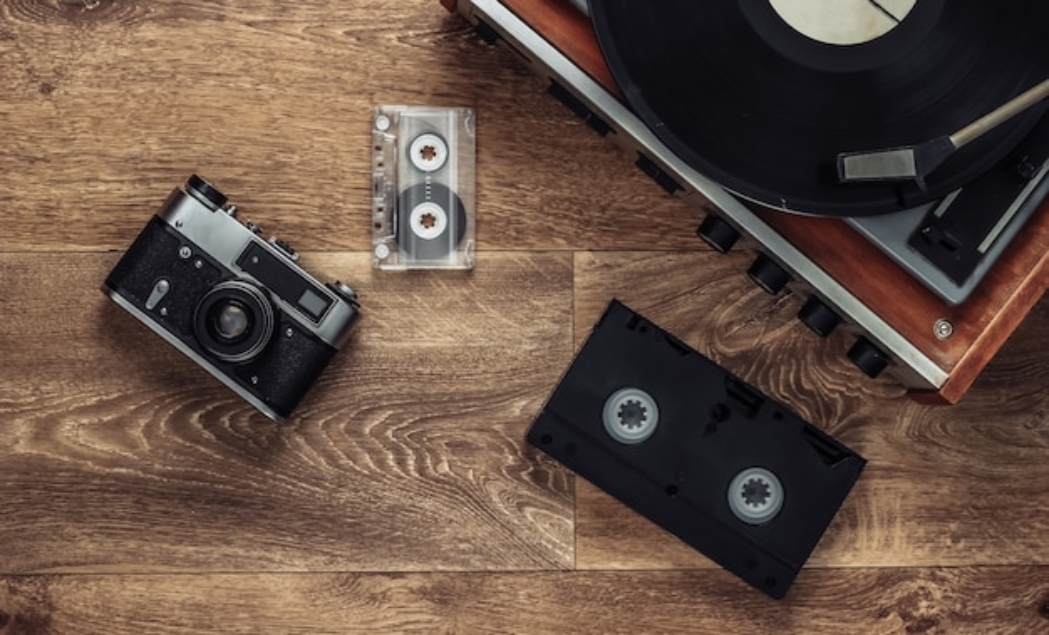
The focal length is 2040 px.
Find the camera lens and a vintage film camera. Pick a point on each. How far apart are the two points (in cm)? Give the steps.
Camera lens: at (235, 320), depth ≈ 121.8 cm
Vintage film camera: at (233, 299), depth ≈ 120.3 cm
Difference across the image ≈ 1.3 cm
Depth difference = 121.8 - 120.3 = 1.5 cm
Distance = √(difference across the image² + depth difference²) = √(1.3² + 1.5²) = 2.0 cm
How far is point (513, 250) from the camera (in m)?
1.268
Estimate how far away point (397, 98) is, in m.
1.262
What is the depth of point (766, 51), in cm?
108.4
